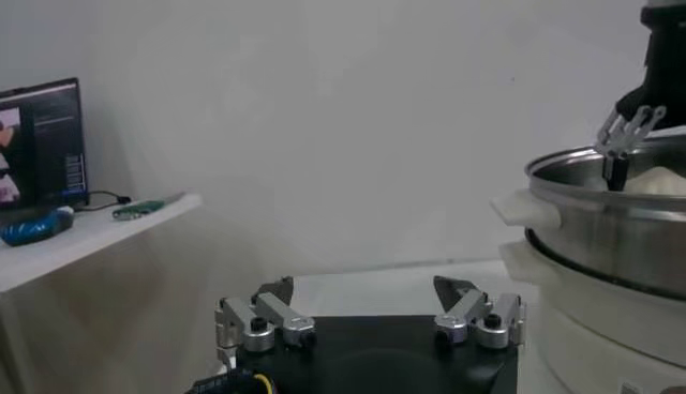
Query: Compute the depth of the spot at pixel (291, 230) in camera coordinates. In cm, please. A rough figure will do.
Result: Depth: 74 centimetres.
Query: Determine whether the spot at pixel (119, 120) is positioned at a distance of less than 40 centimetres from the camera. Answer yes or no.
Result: No
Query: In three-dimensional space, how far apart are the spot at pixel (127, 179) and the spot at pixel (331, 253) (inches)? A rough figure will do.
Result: I get 19 inches.
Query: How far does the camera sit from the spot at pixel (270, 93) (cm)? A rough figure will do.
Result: The spot at pixel (270, 93) sits about 68 centimetres away.
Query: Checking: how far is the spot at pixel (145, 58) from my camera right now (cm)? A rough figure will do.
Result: It's about 72 centimetres away.
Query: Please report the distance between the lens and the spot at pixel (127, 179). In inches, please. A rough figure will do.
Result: 31 inches from the camera.
